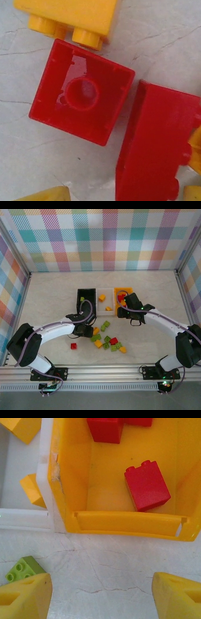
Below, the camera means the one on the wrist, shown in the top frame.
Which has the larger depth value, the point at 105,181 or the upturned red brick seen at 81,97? the point at 105,181
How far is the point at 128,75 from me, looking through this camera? 84 millimetres
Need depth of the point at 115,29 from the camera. 105 millimetres
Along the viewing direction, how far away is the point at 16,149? 116 millimetres
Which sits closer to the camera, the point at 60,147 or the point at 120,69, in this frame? the point at 120,69
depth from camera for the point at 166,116 79 millimetres
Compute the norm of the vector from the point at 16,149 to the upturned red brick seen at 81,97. 51 millimetres
